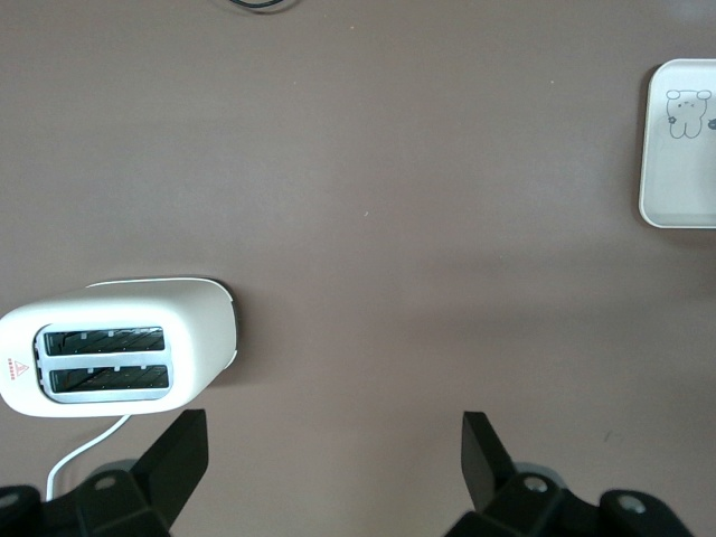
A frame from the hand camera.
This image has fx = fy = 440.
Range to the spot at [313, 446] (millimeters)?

634

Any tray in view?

yes

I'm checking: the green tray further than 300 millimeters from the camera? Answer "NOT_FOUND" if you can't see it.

NOT_FOUND

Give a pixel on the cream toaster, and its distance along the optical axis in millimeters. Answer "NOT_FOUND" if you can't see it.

[113, 348], 478 millimeters

